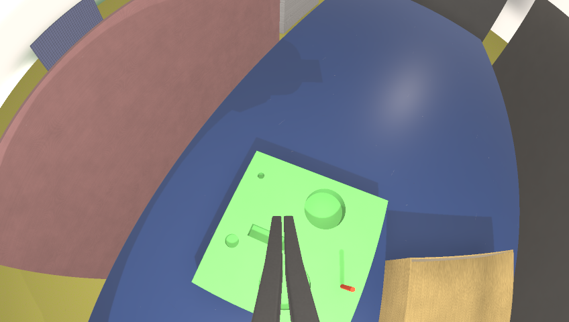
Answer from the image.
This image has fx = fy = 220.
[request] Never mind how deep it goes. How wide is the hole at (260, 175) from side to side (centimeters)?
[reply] About 0.7 centimetres
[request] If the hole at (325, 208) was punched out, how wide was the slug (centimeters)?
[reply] About 4.4 centimetres
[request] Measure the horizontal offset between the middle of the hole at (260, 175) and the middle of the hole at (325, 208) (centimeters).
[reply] About 7.7 centimetres
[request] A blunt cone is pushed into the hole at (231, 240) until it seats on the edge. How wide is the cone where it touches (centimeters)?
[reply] About 1.4 centimetres
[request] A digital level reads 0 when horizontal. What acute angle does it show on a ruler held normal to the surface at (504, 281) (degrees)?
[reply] About 0 deg
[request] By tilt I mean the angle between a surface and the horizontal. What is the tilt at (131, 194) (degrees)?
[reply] About 90 deg
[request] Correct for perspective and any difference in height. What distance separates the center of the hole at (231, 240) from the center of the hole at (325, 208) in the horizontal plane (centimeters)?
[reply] About 10.1 centimetres
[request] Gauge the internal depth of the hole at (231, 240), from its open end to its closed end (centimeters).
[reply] About 0.5 centimetres
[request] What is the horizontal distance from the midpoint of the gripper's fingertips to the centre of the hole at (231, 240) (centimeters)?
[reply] About 4.8 centimetres
